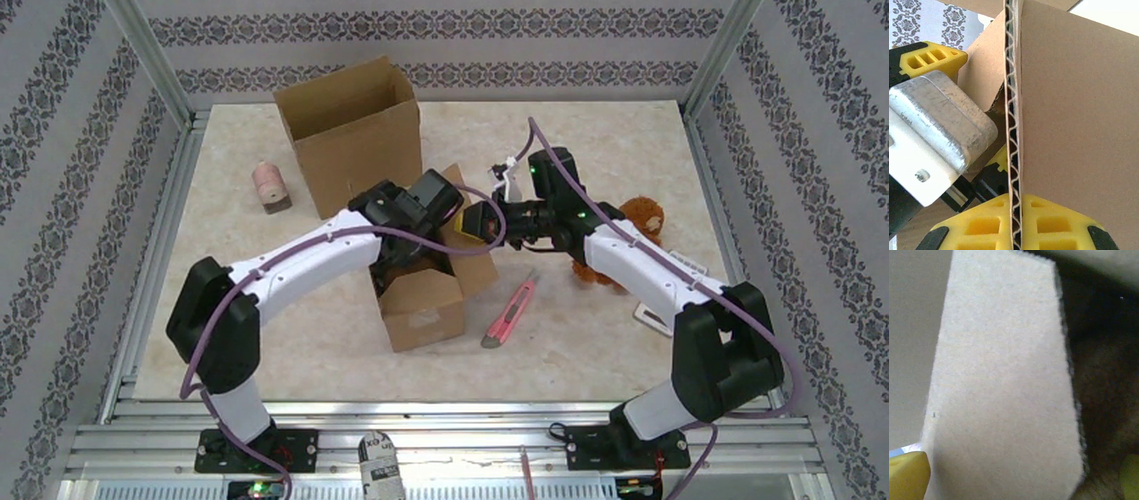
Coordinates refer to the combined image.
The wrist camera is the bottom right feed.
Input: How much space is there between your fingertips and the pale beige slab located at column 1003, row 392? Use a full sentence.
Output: The Euclidean distance from the gripper fingertips to the pale beige slab located at column 1003, row 392 is 0.046 metres.
